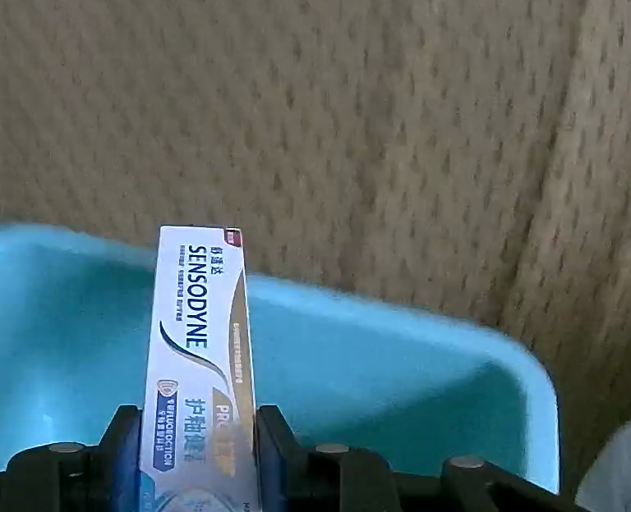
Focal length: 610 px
point [28, 166] camera range = 342 millimeters.
nearer of point [193, 423] and point [523, 212] = Point [193, 423].
point [164, 201] depth value = 340 millimeters.
range delta point [418, 273] minus point [508, 33] = 57 millimeters.
depth at point [358, 383] = 247 millimeters.
